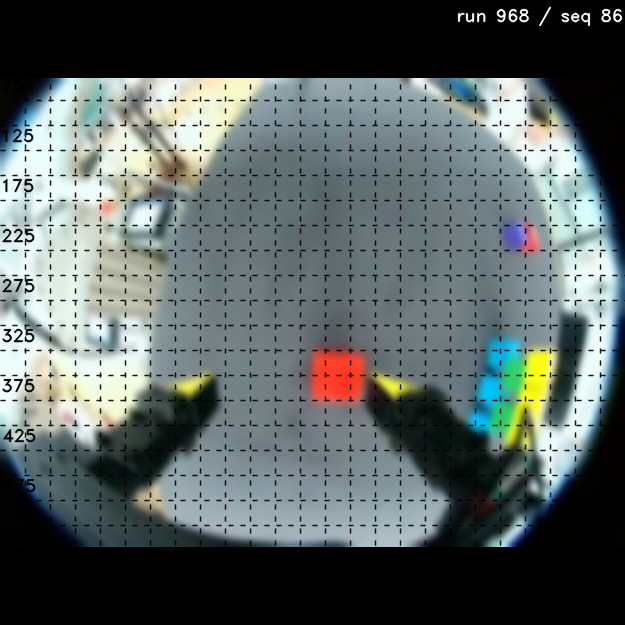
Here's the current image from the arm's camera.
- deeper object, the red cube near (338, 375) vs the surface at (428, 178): The surface at (428, 178)
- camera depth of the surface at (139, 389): 867 millimetres
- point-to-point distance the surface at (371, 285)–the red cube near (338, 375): 73 millimetres
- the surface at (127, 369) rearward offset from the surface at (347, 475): 722 millimetres
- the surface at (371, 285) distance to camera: 151 millimetres
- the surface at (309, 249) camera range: 154 millimetres
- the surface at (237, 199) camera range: 159 millimetres
